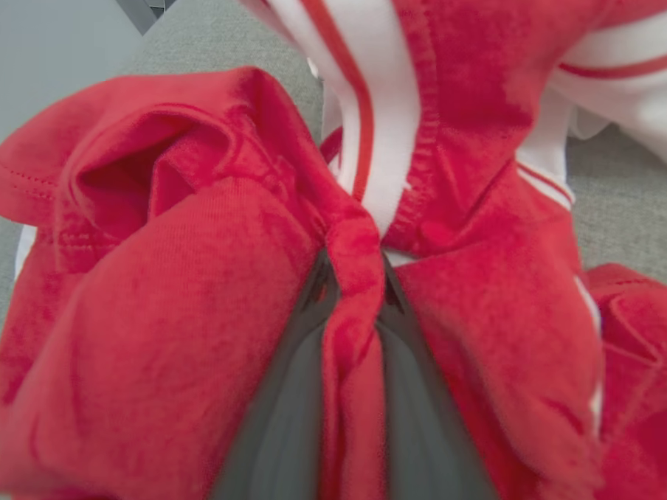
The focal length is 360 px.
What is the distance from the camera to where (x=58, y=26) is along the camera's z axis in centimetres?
50.1

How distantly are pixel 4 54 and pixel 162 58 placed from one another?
0.464 m

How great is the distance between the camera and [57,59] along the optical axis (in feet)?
1.666

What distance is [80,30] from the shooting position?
0.525m

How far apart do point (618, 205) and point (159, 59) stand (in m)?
0.213

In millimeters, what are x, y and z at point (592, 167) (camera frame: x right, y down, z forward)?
(78, -25, 103)

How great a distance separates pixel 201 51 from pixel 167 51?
0.90 inches

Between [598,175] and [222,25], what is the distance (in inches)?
7.30

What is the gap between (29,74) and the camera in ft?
1.593

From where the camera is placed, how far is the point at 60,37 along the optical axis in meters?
0.501

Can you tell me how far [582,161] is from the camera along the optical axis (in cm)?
10.5

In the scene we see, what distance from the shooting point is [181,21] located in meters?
0.197

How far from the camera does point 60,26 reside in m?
0.502

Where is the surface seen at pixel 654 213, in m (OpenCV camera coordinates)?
(0.090, -0.010, 0.095)

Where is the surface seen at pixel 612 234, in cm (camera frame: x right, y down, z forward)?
(7.7, -0.4, 9.6)

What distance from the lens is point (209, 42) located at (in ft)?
0.591

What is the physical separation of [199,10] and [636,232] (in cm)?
23.0
